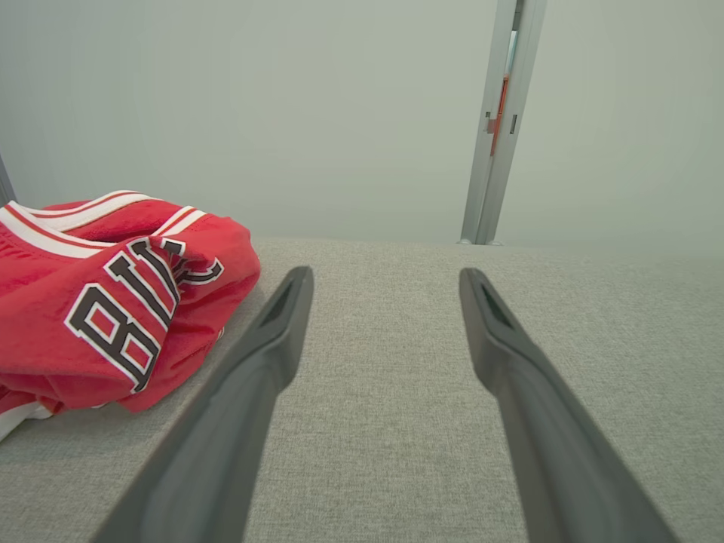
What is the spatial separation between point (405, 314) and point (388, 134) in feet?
1.53

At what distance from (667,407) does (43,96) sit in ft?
3.34

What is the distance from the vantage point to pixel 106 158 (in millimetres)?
734

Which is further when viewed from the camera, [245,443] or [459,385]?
[459,385]

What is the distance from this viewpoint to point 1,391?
0.23m

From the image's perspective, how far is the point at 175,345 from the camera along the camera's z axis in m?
0.25

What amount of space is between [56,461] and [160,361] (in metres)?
0.08

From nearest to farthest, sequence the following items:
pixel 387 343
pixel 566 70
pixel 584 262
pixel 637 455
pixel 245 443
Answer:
pixel 245 443 < pixel 637 455 < pixel 387 343 < pixel 584 262 < pixel 566 70

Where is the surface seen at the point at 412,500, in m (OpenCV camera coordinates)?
(0.027, 0.124, 0.200)

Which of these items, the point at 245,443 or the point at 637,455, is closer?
the point at 245,443

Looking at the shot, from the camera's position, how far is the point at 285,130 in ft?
2.27

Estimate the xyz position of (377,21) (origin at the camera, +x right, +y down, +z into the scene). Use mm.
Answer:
(26, -420, 596)

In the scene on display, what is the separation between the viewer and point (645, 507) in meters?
0.05

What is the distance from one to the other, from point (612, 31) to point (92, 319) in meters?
0.81

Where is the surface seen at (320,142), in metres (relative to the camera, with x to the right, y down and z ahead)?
(-0.080, -0.248, 0.700)

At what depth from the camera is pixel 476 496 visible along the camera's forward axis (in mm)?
201

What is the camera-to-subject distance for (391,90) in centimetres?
64.8

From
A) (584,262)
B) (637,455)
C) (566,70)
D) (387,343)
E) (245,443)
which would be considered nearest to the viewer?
(245,443)

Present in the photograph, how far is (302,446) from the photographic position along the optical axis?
0.23m

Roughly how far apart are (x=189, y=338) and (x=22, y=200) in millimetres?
838

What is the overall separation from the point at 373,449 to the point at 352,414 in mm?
27

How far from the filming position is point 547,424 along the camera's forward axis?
0.06m

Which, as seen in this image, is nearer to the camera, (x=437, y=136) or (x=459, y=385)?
(x=459, y=385)
